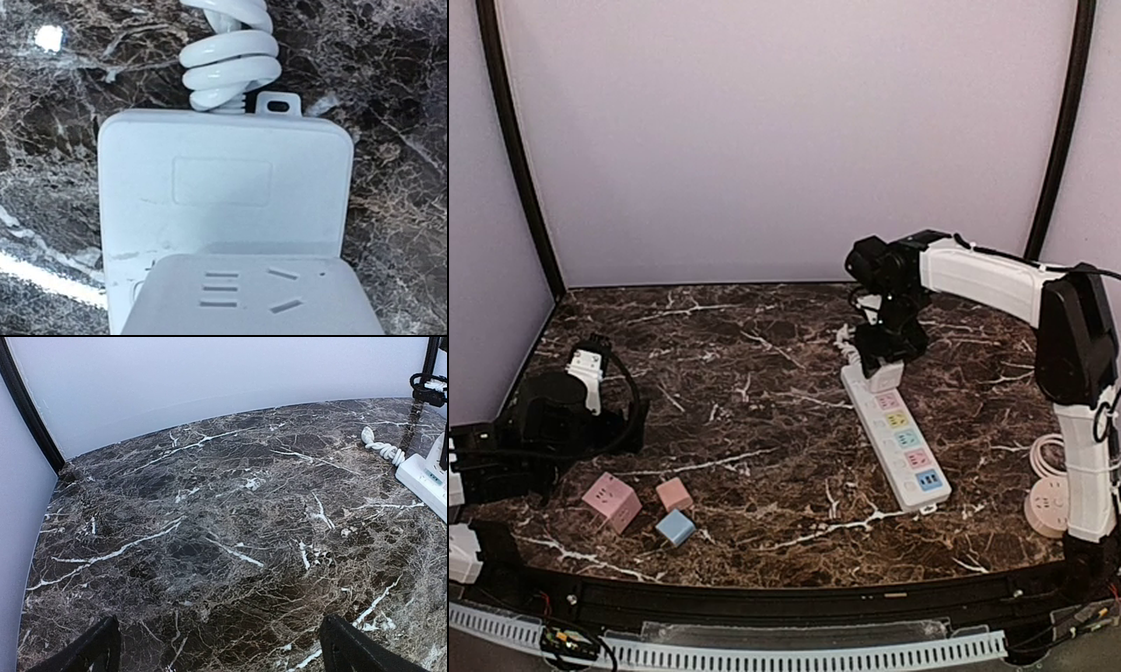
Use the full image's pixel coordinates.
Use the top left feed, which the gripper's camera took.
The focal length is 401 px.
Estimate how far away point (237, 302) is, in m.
0.085
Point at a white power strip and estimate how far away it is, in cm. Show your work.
Pixel: (223, 194)
Edge pixels: (101, 226), (343, 226)
Span in pixels = 343 − 101 = 242 px
Actual span ≈ 7.7 cm
Distance from the camera = focal length × actual span ÷ span in pixels = 401 × 7.7 ÷ 242 = 12.8 cm
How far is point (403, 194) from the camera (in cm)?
15.2
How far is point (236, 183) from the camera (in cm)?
11.9
